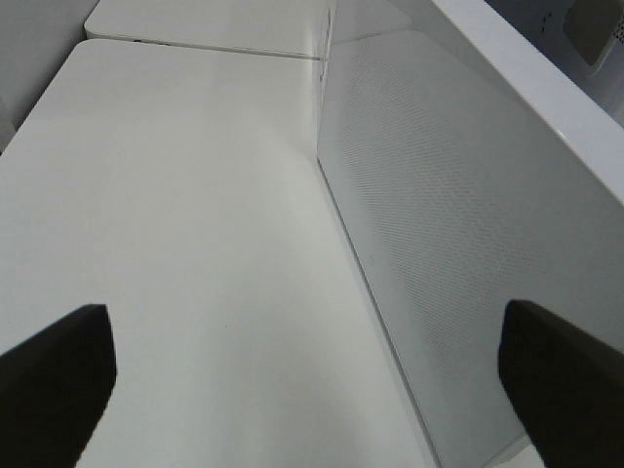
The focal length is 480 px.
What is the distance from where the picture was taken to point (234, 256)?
1.406ft

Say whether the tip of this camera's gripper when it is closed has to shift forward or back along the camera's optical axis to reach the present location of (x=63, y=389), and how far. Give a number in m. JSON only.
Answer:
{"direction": "back", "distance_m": 0.024}

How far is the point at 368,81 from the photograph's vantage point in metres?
0.36

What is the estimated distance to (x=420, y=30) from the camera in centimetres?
27.5

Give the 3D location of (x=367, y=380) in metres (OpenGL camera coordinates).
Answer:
(0.042, -0.125, -0.359)

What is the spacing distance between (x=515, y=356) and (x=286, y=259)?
32.3 cm

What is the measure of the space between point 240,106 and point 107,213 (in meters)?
0.21

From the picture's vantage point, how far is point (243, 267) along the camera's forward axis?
1.381 feet

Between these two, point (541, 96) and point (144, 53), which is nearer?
point (541, 96)

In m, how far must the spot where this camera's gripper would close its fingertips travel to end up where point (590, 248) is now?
0.12

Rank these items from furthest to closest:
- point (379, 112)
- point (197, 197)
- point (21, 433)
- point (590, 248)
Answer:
point (197, 197)
point (379, 112)
point (590, 248)
point (21, 433)

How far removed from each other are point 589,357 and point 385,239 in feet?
0.92

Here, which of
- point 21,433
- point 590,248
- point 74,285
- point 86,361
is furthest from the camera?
point 74,285

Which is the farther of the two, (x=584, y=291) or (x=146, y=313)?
(x=146, y=313)

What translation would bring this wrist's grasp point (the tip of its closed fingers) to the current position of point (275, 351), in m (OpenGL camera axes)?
(-0.027, -0.075, -0.250)

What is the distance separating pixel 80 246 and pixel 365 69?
0.937 feet

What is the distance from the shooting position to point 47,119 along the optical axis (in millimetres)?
537

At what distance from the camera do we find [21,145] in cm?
50.5

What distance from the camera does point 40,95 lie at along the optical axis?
0.58 meters

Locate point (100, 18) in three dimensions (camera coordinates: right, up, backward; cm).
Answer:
(-29.8, 27.8, -69.2)

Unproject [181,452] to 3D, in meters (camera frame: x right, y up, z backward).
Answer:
(-0.084, -0.157, -0.318)

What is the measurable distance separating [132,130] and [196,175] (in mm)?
104

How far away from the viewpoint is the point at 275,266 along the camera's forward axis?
0.42m

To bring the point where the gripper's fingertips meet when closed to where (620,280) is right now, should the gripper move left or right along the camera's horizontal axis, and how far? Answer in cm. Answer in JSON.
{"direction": "right", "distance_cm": 10.8}

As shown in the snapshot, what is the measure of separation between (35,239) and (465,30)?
1.265ft

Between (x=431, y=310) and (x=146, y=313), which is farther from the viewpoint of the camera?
(x=146, y=313)

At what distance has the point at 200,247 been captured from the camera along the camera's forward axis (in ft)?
1.42
